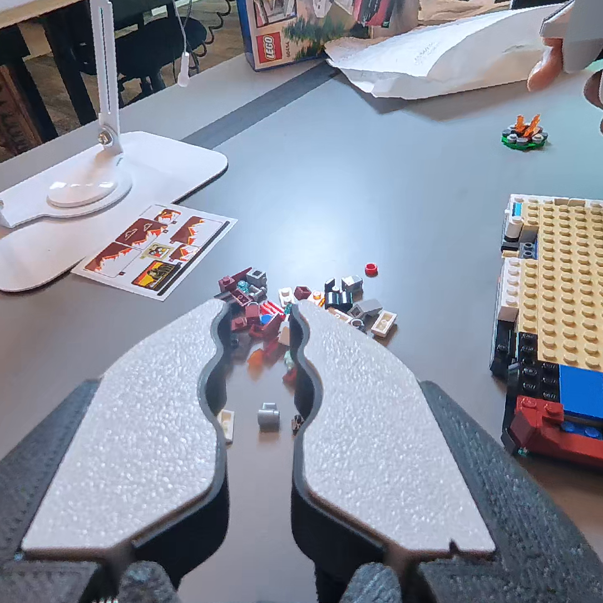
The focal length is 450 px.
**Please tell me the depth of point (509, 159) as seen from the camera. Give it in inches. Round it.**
Around 15 in.

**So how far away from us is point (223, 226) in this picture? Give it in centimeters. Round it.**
The depth is 34 cm.

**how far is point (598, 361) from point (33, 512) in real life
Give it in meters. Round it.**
About 0.22 m, straight-line.

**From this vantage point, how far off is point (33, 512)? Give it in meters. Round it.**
It's roughly 0.06 m from the lens.

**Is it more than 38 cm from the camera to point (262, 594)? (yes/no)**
No.

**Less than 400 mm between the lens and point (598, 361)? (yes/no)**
Yes.

